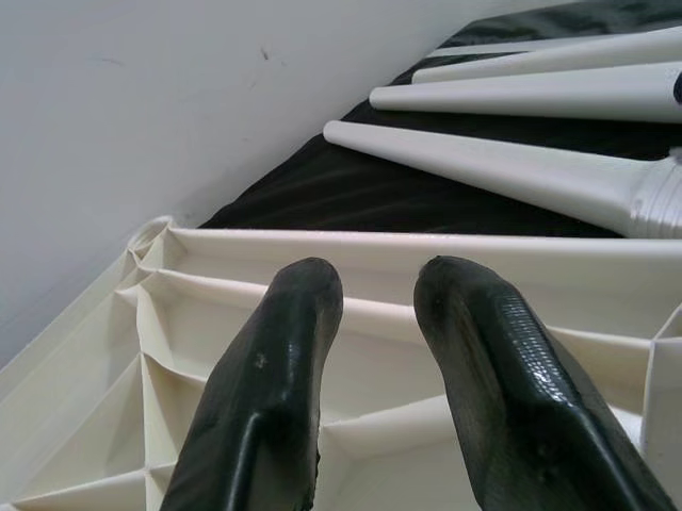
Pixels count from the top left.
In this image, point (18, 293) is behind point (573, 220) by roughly 6.6 inches.
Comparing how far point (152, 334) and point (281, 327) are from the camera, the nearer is point (281, 327).
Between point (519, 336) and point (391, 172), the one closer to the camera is point (519, 336).
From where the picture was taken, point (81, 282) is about 18.6 inches away.
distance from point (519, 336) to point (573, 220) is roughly 9.8 inches
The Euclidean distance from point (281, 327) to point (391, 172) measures 15.0 inches.
